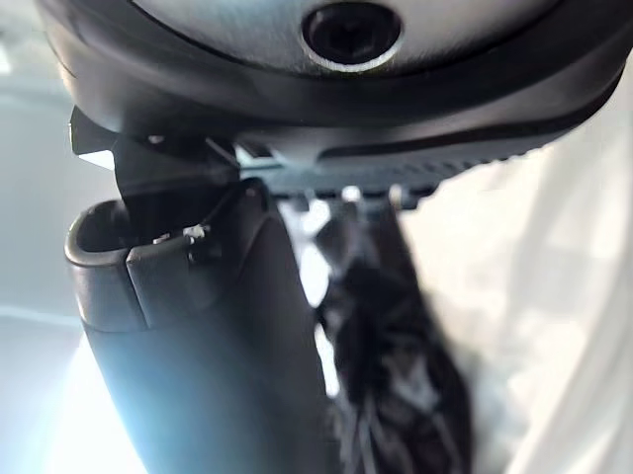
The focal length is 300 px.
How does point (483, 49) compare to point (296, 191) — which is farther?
point (296, 191)

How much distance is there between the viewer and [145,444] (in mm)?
69

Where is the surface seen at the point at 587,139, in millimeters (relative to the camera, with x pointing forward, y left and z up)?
(167, -149, 57)

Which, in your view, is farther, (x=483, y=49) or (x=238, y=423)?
(x=238, y=423)

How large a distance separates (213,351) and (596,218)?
0.196 m

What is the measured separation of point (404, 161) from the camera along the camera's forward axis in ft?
0.198

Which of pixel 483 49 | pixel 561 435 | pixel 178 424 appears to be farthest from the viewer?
pixel 561 435

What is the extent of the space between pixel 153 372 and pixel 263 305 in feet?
0.086

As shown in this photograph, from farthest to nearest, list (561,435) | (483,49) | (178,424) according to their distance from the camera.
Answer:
1. (561,435)
2. (178,424)
3. (483,49)

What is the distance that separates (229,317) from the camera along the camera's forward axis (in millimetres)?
61

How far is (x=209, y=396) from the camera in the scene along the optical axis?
6.4 cm

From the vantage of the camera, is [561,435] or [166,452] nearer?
[166,452]

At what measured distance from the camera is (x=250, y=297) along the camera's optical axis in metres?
0.063

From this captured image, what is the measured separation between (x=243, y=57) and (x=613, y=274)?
197 millimetres

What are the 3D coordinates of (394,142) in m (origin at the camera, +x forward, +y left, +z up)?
(0.054, -0.013, 0.018)

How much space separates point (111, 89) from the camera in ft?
0.155

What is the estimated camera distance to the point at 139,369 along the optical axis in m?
0.062

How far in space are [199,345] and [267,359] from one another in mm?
15

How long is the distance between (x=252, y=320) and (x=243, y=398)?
0.059ft

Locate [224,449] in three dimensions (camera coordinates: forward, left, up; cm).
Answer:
(6.8, 2.3, -4.8)

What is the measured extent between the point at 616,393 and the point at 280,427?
0.556ft

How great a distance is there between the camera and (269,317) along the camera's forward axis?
6.6 centimetres

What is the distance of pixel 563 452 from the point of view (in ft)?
0.475
